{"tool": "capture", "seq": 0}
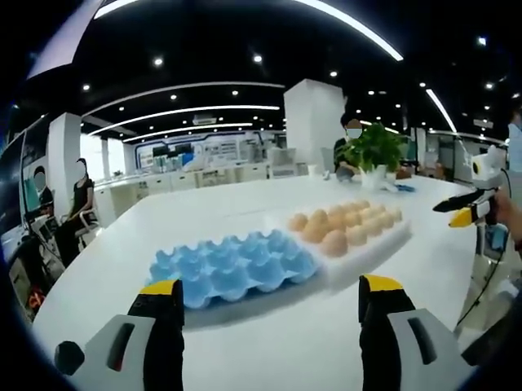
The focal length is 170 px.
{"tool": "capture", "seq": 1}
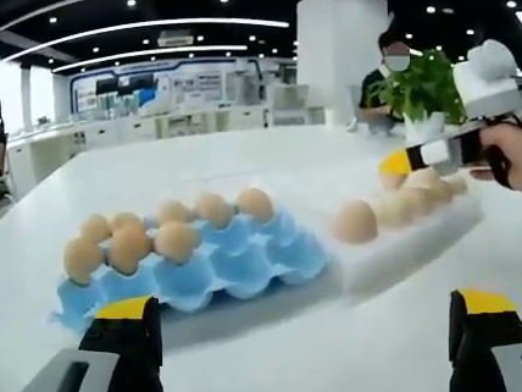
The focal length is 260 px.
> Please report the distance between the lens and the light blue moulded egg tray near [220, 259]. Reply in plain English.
Approximately 210 mm.
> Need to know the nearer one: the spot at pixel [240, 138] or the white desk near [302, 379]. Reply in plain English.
The white desk near [302, 379] is closer.
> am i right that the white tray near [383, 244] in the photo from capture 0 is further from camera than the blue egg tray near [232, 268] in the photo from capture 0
Yes.
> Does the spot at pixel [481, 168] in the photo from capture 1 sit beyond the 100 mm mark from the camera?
Yes.
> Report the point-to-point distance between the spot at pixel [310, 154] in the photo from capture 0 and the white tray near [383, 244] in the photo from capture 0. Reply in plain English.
Straight line: 3349 mm.
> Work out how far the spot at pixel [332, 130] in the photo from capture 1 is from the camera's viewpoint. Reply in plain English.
Somewhere near 1120 mm.
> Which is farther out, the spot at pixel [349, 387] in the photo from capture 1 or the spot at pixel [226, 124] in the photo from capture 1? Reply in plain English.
It's the spot at pixel [226, 124] in the photo from capture 1.
